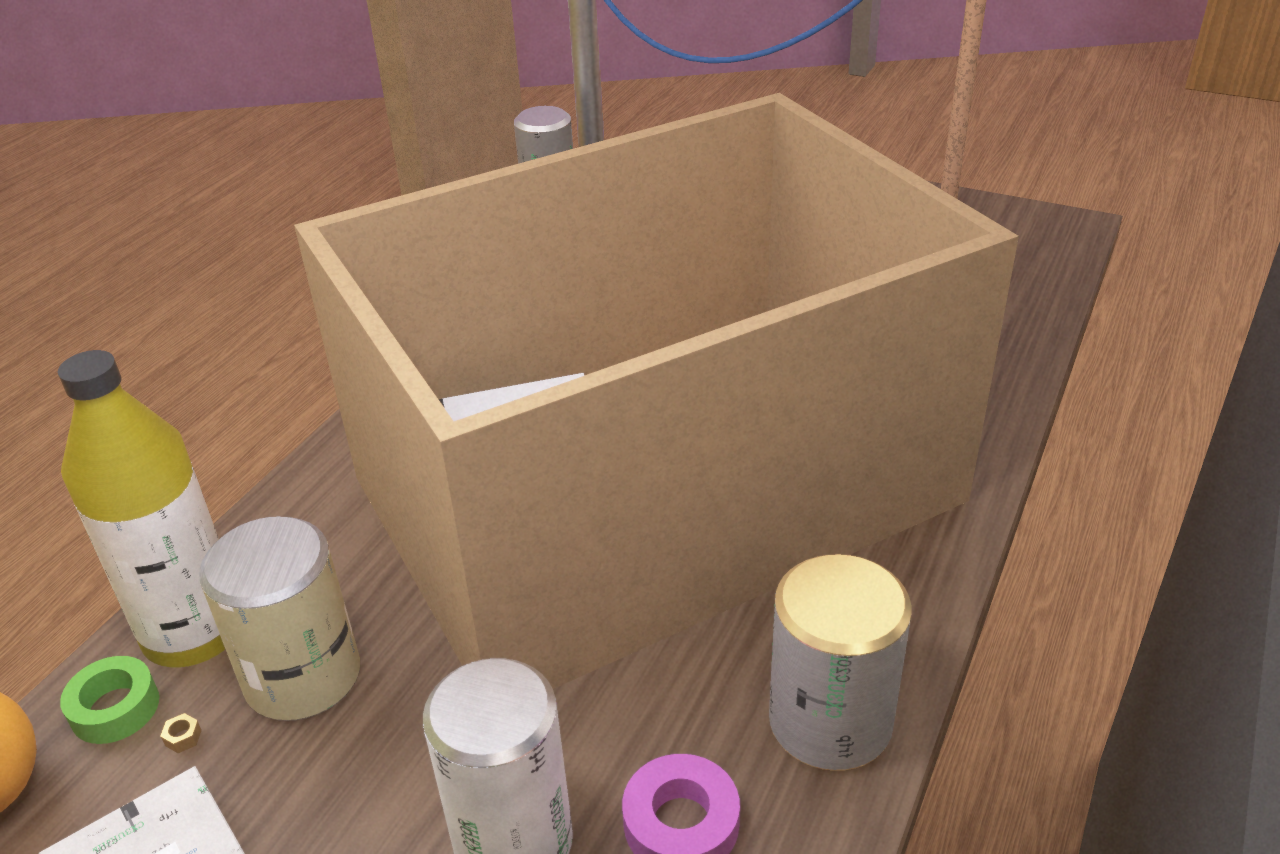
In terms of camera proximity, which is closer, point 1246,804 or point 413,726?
point 1246,804

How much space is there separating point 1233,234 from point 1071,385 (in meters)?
0.779

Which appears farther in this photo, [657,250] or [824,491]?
[657,250]

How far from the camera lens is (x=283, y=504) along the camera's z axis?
88.6 centimetres

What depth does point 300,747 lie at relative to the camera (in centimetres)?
71.4

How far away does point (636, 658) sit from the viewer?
75.9cm

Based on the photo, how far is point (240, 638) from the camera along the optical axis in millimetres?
680

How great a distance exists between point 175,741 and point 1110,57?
3.615m

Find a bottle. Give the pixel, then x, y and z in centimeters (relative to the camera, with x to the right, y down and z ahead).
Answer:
(140, 511), at (-29.0, 4.9, 68.5)

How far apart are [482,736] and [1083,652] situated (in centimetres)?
147.2

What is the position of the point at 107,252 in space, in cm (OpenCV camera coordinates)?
(-130.4, -42.7, 289.0)

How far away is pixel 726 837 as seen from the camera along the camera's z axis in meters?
0.636

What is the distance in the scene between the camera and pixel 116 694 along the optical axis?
2.464 feet

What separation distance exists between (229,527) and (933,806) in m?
1.119

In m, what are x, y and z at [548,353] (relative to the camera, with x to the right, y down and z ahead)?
(-0.071, -0.057, 0.917)

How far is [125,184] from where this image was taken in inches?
124.94

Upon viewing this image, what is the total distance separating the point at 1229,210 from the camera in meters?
2.853

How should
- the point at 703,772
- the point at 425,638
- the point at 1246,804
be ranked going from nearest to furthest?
the point at 1246,804
the point at 703,772
the point at 425,638
